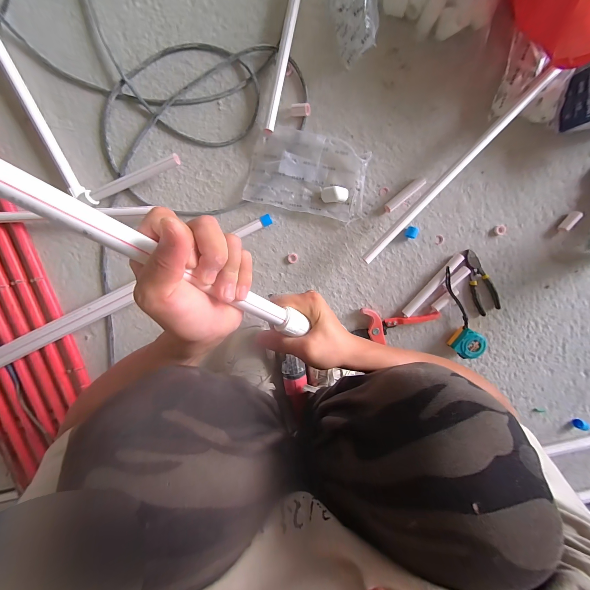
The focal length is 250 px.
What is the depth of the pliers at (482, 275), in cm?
56.8
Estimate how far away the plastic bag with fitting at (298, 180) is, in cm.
51.2
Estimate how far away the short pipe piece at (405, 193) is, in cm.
52.6
